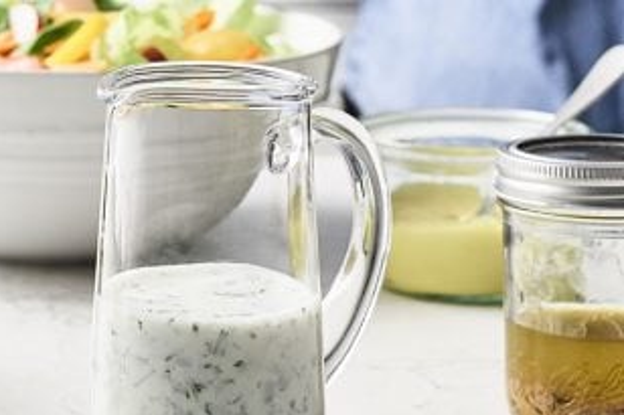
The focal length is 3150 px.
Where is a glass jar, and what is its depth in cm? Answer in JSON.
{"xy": [448, 199], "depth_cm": 132.4}
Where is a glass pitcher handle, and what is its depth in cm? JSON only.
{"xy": [363, 235], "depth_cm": 108.8}
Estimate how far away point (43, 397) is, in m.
1.19
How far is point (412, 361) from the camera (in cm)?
124.0
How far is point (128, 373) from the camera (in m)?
1.02
